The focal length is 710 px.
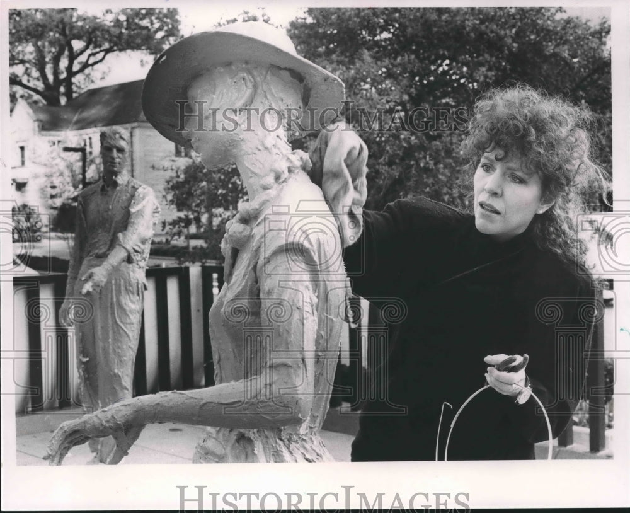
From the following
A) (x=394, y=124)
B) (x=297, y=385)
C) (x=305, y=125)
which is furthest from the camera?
(x=394, y=124)

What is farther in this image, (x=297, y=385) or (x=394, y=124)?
(x=394, y=124)

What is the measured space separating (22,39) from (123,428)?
222 centimetres

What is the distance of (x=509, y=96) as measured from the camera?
332 centimetres

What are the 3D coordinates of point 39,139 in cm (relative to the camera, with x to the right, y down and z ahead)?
(-142, -60, 365)

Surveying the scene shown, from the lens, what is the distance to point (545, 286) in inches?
126

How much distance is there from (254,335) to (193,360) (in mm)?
1317

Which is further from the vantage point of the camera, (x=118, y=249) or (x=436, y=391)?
(x=118, y=249)

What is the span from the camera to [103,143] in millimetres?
3791

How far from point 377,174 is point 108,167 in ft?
4.77

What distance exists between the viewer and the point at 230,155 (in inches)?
101

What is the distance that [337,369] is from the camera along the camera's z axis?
131 inches

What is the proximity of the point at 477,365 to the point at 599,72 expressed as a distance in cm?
164

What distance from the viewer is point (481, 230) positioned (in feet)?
10.3

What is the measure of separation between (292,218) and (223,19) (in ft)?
5.00

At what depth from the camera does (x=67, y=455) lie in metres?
3.64

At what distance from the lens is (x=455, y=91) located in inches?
141

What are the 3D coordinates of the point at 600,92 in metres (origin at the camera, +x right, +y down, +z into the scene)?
(1.44, -0.82, 3.57)

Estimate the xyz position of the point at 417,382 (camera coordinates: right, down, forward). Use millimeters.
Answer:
(452, 557, 3125)

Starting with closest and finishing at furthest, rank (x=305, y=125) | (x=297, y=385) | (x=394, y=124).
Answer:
(x=297, y=385) < (x=305, y=125) < (x=394, y=124)

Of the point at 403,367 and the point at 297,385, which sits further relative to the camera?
the point at 403,367

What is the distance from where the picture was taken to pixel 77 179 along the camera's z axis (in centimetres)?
378

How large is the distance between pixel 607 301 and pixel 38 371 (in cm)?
286
